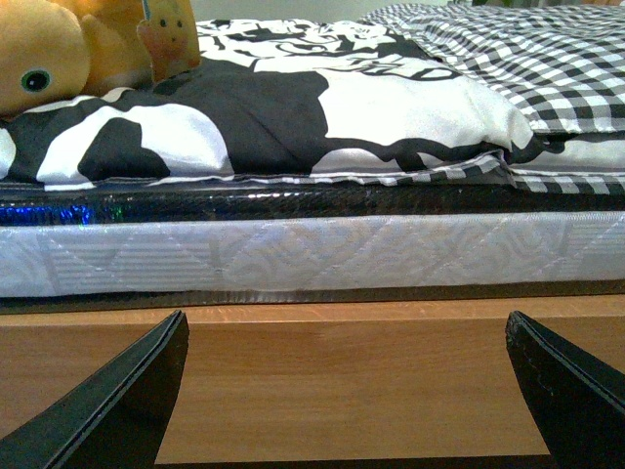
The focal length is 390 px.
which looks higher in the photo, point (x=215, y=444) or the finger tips The finger tips.
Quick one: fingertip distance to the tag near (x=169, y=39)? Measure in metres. About 0.308 metres.
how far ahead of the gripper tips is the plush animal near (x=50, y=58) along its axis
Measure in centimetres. About 20.2 centimetres.
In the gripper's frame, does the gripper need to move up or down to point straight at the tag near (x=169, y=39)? Up.
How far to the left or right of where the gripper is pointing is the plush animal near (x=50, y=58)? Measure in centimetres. Left by 18.1 centimetres.
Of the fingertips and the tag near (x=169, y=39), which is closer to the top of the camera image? The tag near (x=169, y=39).
